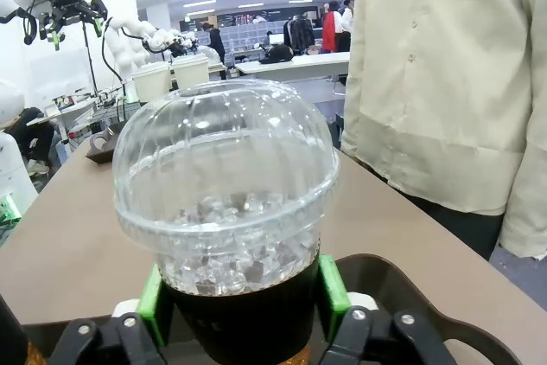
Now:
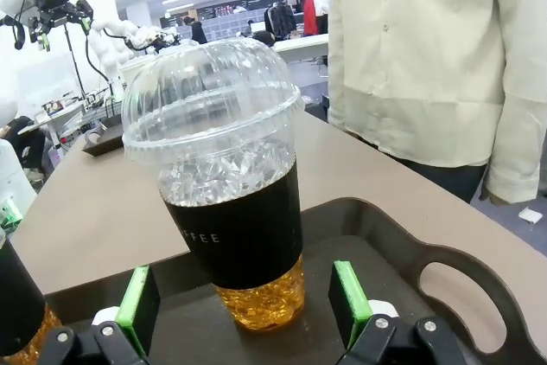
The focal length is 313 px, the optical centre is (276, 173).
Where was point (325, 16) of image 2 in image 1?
[345, 33]
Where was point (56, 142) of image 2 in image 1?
[64, 137]
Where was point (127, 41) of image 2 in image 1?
[144, 42]
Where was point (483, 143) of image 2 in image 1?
[499, 191]
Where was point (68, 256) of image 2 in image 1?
[59, 275]
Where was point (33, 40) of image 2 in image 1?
[42, 37]
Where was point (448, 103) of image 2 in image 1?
[467, 147]
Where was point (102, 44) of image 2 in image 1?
[118, 43]
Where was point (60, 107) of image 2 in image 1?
[72, 103]
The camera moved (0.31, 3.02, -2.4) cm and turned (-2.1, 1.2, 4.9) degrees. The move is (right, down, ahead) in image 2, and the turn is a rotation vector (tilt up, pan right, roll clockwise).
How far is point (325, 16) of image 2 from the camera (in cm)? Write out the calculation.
Same point in image 1: (345, 33)
Lens distortion: too large to triangulate
Depth ≈ 500.7 cm
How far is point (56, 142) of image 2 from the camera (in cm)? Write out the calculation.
Same point in image 1: (64, 137)
Lens distortion: too large to triangulate
Depth ≈ 213.6 cm
